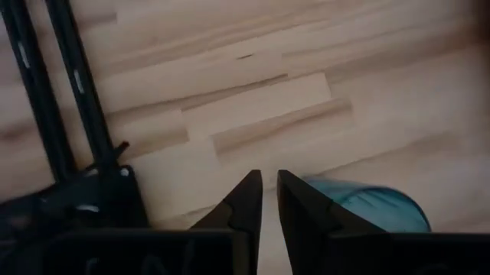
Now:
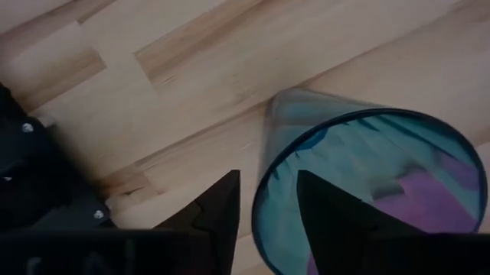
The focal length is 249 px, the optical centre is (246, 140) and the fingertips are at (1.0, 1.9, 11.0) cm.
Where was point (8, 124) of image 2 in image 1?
[110, 168]
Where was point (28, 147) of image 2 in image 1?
[117, 187]
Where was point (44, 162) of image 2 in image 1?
[124, 200]
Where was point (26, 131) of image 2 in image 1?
[123, 175]
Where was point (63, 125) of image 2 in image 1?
[141, 175]
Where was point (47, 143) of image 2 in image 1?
[132, 186]
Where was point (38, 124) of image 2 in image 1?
[132, 171]
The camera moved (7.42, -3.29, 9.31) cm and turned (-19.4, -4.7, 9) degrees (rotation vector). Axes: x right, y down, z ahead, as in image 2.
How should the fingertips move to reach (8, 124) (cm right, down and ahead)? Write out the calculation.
Same point in image 1: (110, 168)
Lens distortion: small
With the camera's turn undone = (110, 168) rotated by (19.4, 4.7, -9) degrees = (134, 102)
Parallax in x = 134 - 8 = 126 px
Pixels from centre = 134 - 246 = -112 px
Depth = (focal length × move right - pixels from centre × move ahead) / parallax = (249 × 7.42 - (-112) × 9.31) / 126 = (1847.58 - (-1042.72)) / 126 = 2890.3 / 126 = 22.9 cm
Right of the camera ≈ -22.3 cm
Down from the camera ≈ -1.4 cm
Offset = (right, down, depth) - fingertips = (-22.3, -1.4, 22.9) - (1.0, 1.9, 11.0) = (-23.3, -3.3, 11.9) cm
Would closing now pinch that exact spot? no
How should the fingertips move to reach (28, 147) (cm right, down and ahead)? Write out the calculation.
Same point in image 1: (117, 187)
Lens distortion: small
With the camera's turn undone = (117, 187) rotated by (19.4, 4.7, -9) degrees = (146, 119)
Parallax in x = 146 - 28 = 118 px
Pixels from centre = 146 - 246 = -100 px
Depth = (focal length × move right - pixels from centre × move ahead) / parallax = (249 × 7.42 - (-100) × 9.31) / 118 = (1847.58 - (-931)) / 118 = 2778.58 / 118 = 23.5 cm
Right of the camera ≈ -20.9 cm
Down from the camera ≈ 0.7 cm
Offset = (right, down, depth) - fingertips = (-20.9, 0.7, 23.5) - (1.0, 1.9, 11.0) = (-21.9, -1.2, 12.5) cm
Would closing now pinch that exact spot? no
